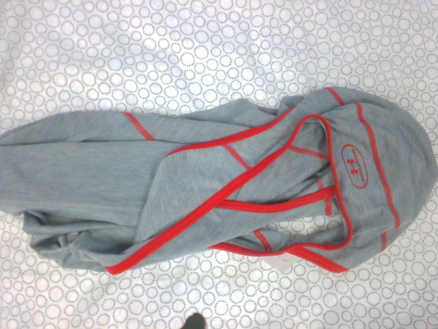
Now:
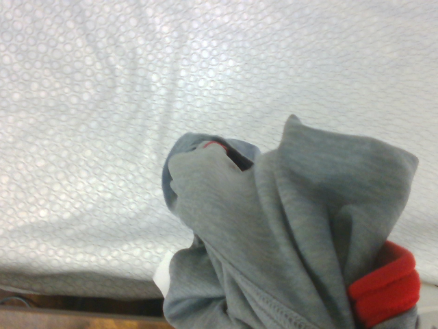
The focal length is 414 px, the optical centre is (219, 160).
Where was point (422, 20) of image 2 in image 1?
out of view
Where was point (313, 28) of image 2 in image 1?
out of view
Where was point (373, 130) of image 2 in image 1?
out of view
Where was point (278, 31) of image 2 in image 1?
out of view
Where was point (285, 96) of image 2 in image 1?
out of view
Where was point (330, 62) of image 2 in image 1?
out of view
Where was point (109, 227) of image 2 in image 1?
out of view
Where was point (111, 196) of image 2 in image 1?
out of view
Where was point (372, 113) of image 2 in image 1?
out of view
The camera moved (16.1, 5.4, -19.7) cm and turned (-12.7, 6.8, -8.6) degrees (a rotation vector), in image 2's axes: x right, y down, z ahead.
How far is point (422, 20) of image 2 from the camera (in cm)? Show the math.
Match in image 1: out of view, so can't triangulate
Depth ≈ 68.1 cm
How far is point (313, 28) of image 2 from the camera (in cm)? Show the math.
Match in image 1: out of view, so can't triangulate
Depth ≈ 66.8 cm
